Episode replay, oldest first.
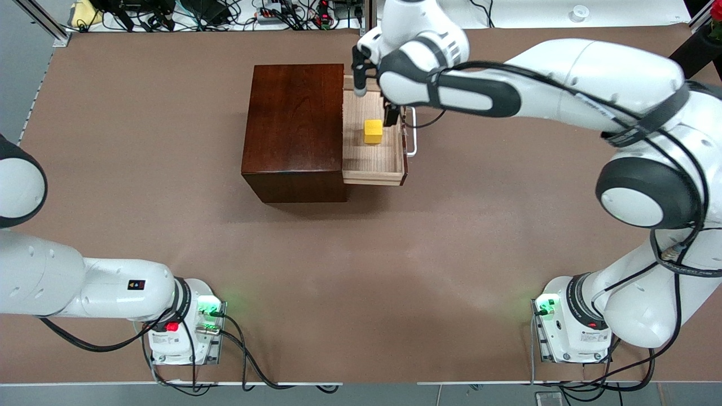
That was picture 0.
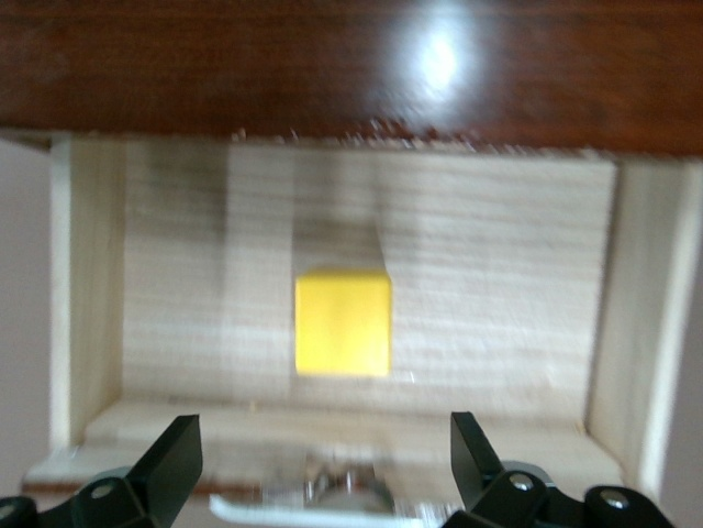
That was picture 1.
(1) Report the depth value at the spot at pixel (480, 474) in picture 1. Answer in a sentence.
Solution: By my estimate, the spot at pixel (480, 474) in picture 1 is 0.11 metres from the camera.
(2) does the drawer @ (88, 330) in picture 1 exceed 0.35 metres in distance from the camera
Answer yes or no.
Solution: No
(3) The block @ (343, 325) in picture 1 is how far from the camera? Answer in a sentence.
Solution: The estimated depth of the block @ (343, 325) in picture 1 from the camera is 0.22 metres.
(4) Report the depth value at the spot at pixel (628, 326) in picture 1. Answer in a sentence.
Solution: The picture puts the spot at pixel (628, 326) in picture 1 at a depth of 0.24 metres.
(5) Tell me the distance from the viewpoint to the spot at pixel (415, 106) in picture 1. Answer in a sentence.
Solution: The z-distance from the camera to the spot at pixel (415, 106) in picture 1 is 0.17 metres.
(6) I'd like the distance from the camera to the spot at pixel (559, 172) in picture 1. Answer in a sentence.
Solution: The camera sees the spot at pixel (559, 172) in picture 1 at a depth of 0.26 metres.
